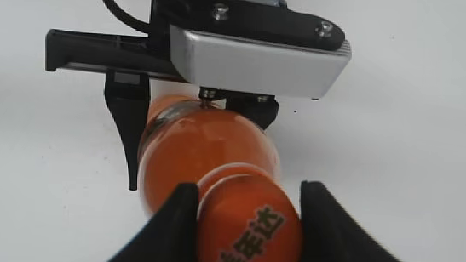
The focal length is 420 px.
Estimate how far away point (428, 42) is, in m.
0.397
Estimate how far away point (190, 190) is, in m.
0.112
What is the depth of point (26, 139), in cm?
31.3
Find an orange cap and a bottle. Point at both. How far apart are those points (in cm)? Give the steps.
Orange cap: pixel (250, 228), depth ≈ 10.5 cm
Bottle: pixel (200, 143), depth ≈ 15.9 cm
Offset across the image ≈ 2.8 cm
Depth offset = 15.9 − 10.5 = 5.4 cm
Straight-line distance = √(offset across the image² + depth offset²) = √(2.8² + 5.4²) = 6.1 cm
